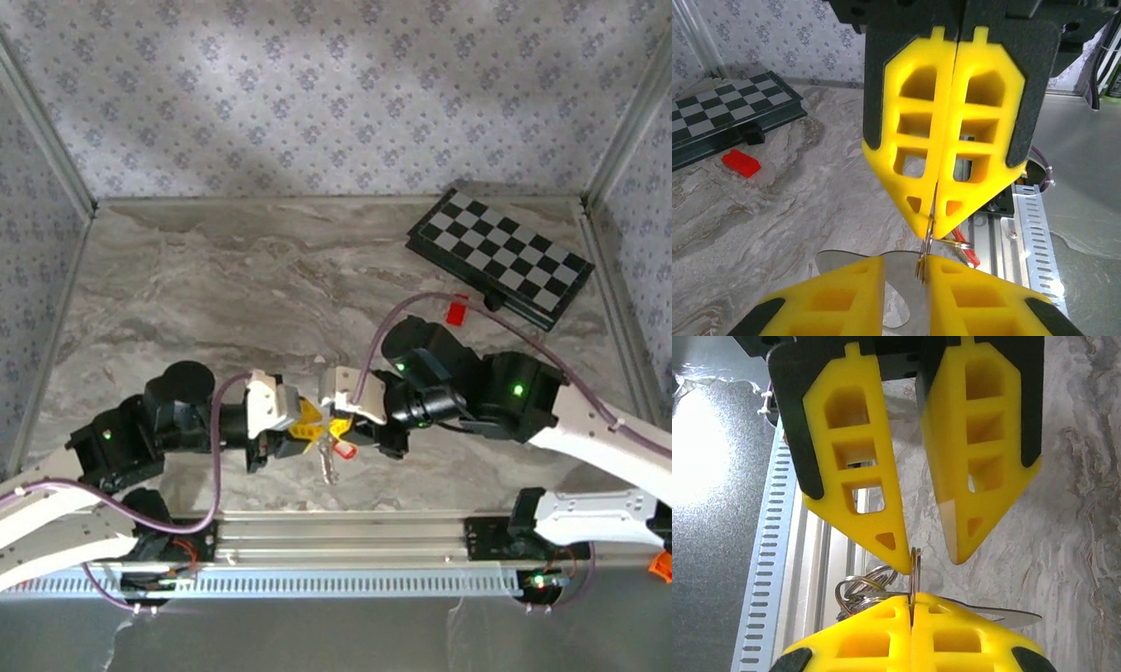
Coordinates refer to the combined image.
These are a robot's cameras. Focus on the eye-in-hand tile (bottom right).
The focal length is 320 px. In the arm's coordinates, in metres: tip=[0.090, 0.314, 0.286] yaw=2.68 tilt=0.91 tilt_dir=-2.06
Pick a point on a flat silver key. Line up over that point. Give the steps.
Flat silver key: at (1009, 615)
Where the gripper would land: (902, 640)
Error right in the image ≈ 0.115 m
Error up in the image ≈ 0.023 m
Image right, in the arm's axes = (cos(yaw), sin(yaw)) = (cos(2.68), sin(2.68)) = (-0.895, 0.445)
Image up, in the arm's axes = (-sin(yaw), cos(yaw)) = (-0.445, -0.895)
Move = error right × image right + error up × image up = 0.115 × (-0.895, 0.445) + 0.023 × (-0.445, -0.895) = (-0.113, 0.031) m
Target = tip + move = (0.090, 0.314) + (-0.113, 0.031) = (-0.023, 0.345) m
Distance to move = √((-0.113)² + 0.031²) = 0.117 m
Already lined up (within 0.02 m)? 0.117 ≥ 0.02, so no
